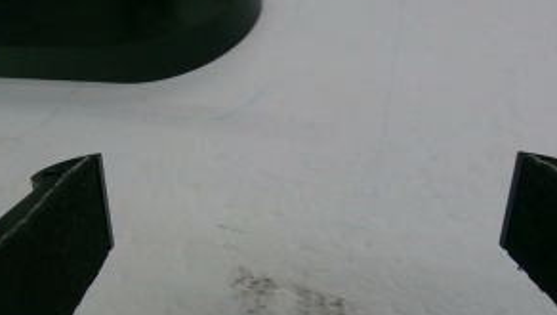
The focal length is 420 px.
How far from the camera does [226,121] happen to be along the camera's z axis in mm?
235

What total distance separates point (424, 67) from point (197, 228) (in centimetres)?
15.8

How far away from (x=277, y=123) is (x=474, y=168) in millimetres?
100

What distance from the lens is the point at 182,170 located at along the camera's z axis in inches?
8.52

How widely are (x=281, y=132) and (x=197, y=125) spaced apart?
0.162 ft

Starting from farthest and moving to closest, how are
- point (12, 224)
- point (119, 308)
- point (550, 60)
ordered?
1. point (550, 60)
2. point (119, 308)
3. point (12, 224)

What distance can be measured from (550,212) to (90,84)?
0.27 meters

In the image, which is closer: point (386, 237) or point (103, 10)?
point (386, 237)

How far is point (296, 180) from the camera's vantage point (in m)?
0.20

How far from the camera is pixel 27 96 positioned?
27.2 centimetres

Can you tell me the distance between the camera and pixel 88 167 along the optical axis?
83 mm

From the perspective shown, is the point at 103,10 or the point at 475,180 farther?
the point at 103,10

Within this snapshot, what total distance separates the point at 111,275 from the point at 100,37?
0.654 feet

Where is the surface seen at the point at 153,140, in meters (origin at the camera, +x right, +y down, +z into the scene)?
(-0.071, -0.010, 0.233)

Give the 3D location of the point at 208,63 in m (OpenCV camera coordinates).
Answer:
(-0.046, -0.061, 0.270)

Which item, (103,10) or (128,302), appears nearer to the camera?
(128,302)

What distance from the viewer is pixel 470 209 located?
184mm

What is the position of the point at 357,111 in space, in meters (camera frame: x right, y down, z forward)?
(0.043, -0.025, 0.228)

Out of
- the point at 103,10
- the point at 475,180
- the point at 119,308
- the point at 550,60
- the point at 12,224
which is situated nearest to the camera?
the point at 12,224

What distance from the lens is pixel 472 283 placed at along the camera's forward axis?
163mm

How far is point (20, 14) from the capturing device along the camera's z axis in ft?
1.14

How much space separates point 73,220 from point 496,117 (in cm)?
20.7

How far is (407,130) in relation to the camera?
8.49 inches
